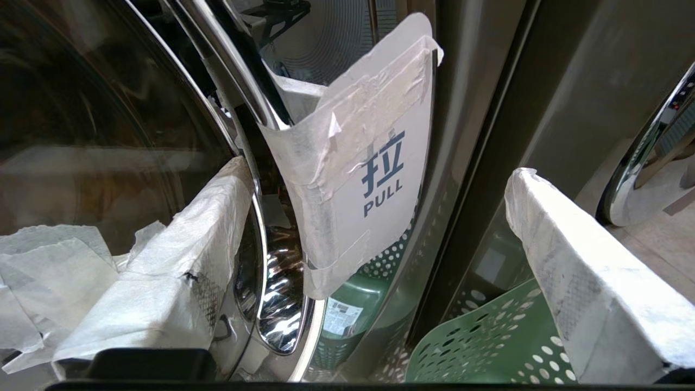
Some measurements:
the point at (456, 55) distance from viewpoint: 18.2 centimetres
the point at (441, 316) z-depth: 40.0 centimetres
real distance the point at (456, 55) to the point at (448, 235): 16.2 centimetres
